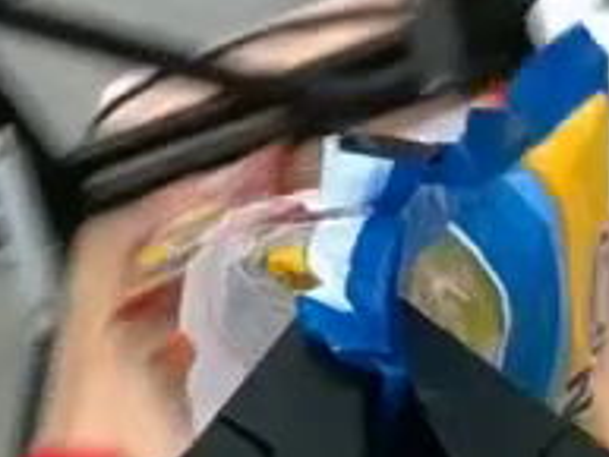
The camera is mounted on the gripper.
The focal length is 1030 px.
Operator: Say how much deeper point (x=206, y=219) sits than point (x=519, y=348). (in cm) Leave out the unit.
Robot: 56.0
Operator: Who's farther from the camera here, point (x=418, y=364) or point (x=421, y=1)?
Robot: point (x=421, y=1)
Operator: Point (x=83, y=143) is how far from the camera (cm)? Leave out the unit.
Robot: 84.9
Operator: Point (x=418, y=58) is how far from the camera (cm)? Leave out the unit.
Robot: 74.3
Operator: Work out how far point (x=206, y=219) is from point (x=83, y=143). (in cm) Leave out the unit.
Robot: 20.8
